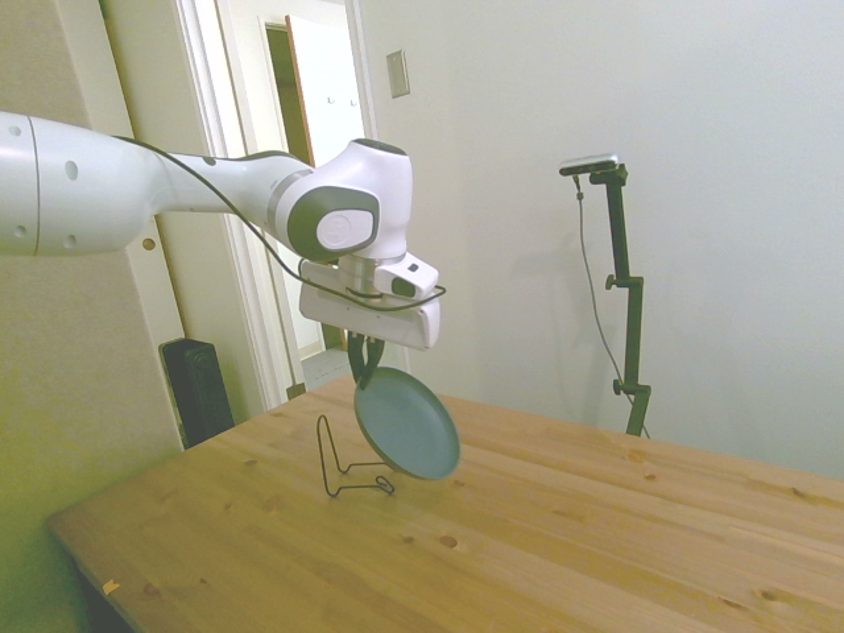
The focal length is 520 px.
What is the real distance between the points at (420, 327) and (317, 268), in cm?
16.4
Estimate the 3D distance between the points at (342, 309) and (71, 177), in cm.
36.5
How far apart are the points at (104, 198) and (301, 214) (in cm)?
18.1
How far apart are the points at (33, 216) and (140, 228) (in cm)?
8.3
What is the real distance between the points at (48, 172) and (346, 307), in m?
0.38
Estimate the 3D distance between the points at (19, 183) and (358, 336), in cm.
42.4
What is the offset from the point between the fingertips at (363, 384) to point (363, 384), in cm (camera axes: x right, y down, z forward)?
0.2, -0.2, -1.4
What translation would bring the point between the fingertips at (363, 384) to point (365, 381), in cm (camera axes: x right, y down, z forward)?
0.6, -0.6, -1.8
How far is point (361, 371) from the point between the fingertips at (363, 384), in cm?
2.6
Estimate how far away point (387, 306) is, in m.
0.68
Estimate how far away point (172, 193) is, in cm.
54.3
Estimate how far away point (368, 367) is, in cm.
74.2
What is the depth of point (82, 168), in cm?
39.4
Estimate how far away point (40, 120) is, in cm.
39.5
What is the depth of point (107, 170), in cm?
40.8
